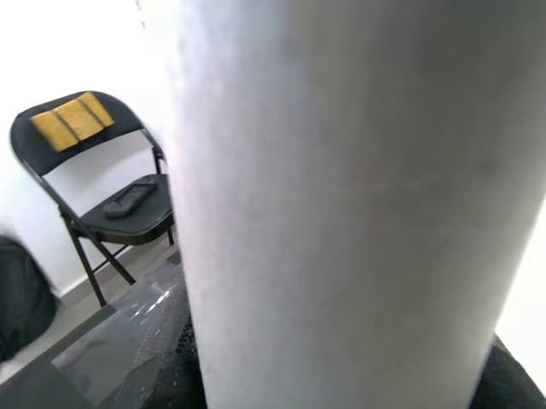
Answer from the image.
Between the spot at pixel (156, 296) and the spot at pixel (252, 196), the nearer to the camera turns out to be the spot at pixel (252, 196).
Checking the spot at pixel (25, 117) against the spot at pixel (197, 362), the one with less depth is the spot at pixel (197, 362).
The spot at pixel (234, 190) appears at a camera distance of 5.3 cm.
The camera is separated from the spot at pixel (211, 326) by 6.1 cm.
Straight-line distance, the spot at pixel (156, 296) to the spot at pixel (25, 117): 102.1 cm.
